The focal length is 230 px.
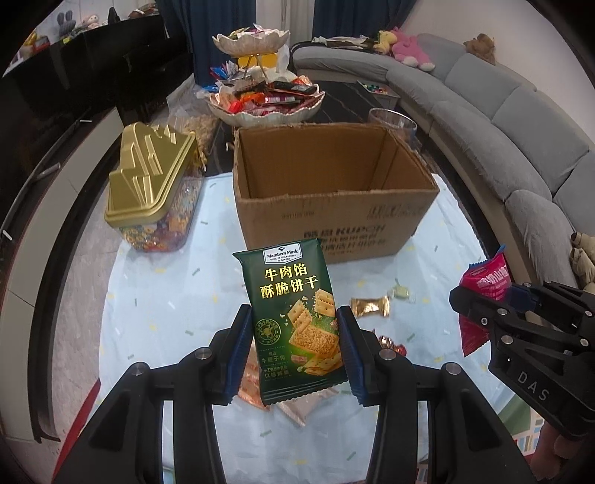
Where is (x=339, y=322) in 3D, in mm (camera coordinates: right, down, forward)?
(22, 34, 109)

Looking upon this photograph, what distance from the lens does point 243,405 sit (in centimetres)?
23.6

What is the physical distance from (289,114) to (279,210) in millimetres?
304

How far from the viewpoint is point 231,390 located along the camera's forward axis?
6.7 cm

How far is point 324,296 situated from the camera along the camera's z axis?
0.117 metres

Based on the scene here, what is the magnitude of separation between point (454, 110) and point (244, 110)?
1116mm

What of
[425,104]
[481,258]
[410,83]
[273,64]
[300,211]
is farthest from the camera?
[410,83]

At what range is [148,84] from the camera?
3.832ft

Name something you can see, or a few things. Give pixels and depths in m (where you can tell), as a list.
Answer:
- gold-lidded jar [149,186]: 0.262 m
- green cracker packet [296,324]: 0.112 m
- bench [149,298]: 0.303 m
- open cardboard box [335,194]

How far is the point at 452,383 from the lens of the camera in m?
0.055

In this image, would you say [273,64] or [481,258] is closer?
[481,258]

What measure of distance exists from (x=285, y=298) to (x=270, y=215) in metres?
0.124

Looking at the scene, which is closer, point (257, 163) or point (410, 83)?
point (257, 163)

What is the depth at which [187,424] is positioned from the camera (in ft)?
0.146

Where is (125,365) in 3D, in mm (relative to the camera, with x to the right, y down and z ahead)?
(-255, 168, 244)

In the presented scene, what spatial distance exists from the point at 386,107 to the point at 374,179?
1482mm

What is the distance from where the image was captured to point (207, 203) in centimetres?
40.5

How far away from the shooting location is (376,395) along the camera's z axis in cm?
6.2
